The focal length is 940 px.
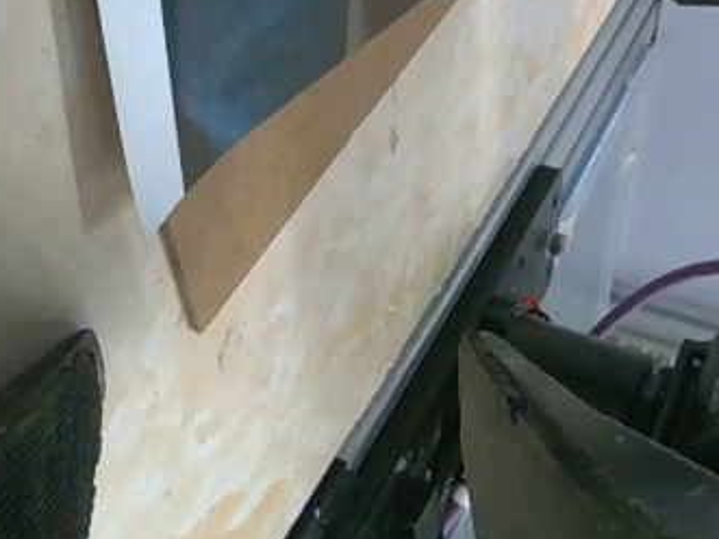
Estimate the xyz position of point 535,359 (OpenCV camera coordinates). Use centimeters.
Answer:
(5.9, 3.1, 33.0)

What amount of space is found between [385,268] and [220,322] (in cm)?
8.9

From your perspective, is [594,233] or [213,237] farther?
[594,233]

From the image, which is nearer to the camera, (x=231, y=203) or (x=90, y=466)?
(x=90, y=466)

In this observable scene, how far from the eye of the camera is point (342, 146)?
21.2cm

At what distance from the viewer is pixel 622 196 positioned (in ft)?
2.027

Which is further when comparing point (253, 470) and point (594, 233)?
point (594, 233)

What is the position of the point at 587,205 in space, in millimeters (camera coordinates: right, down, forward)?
(121, -35, 515)

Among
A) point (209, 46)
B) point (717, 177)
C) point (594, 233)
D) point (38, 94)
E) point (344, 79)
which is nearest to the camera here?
point (38, 94)

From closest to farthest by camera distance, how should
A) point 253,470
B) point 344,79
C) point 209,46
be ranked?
point 209,46
point 344,79
point 253,470

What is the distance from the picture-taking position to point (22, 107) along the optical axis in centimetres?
11.9

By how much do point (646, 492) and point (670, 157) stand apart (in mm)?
577

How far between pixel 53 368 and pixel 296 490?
0.145 m

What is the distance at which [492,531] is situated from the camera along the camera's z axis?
0.125 metres

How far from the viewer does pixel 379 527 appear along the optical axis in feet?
0.982

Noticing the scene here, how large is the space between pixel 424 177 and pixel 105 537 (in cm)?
14.4

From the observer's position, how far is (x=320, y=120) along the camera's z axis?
0.199 meters

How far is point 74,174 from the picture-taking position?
5.22 inches

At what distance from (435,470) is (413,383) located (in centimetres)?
3.8

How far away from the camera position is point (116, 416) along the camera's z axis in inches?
6.39

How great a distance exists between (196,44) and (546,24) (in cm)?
23.2

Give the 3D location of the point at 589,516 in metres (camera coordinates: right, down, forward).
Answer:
(0.021, 0.022, 0.088)

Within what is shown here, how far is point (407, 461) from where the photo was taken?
0.307 meters
